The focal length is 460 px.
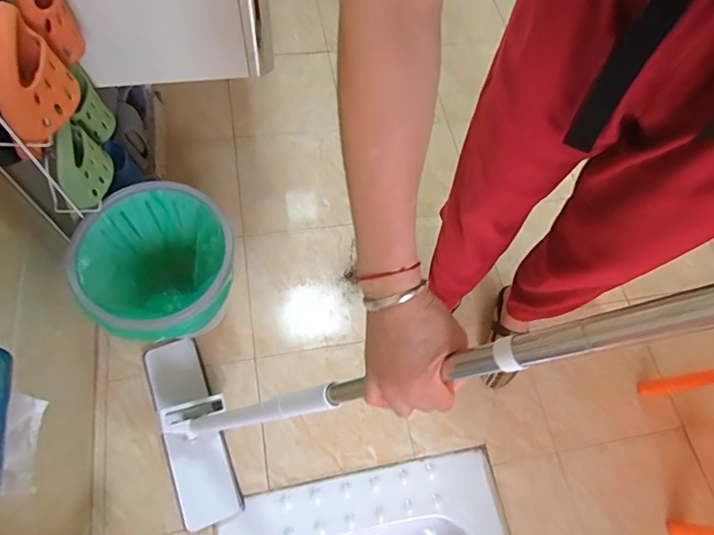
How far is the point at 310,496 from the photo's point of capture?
90.9 centimetres

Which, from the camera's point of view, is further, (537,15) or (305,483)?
(305,483)

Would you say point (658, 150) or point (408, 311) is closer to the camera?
point (408, 311)

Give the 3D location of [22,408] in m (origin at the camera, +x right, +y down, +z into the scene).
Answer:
(-0.372, 0.157, 0.516)

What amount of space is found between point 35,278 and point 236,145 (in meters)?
0.610

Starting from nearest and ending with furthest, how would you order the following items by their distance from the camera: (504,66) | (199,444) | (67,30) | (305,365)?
1. (504,66)
2. (67,30)
3. (199,444)
4. (305,365)

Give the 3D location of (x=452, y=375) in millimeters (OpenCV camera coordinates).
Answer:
(76, 86, 371)

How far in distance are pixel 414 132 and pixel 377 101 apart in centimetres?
3.6

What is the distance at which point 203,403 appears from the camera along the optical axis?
2.893 feet

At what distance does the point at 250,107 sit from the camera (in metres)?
1.237

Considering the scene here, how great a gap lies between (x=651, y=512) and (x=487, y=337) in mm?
470

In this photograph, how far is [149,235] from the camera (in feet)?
2.974

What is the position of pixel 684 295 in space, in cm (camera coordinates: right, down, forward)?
(17.4, 1.5, 24.5)

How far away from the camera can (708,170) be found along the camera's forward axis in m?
0.487

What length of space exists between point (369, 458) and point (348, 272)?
16.19 inches

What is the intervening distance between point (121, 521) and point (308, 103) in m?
1.036

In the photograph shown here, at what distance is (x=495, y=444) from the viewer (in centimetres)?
98.9

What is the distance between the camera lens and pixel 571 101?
0.506 metres

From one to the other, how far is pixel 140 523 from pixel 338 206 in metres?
0.785

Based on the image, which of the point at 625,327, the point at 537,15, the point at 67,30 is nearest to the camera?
the point at 625,327

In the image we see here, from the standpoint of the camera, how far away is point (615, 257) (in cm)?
63.9

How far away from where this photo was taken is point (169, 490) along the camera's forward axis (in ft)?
2.910
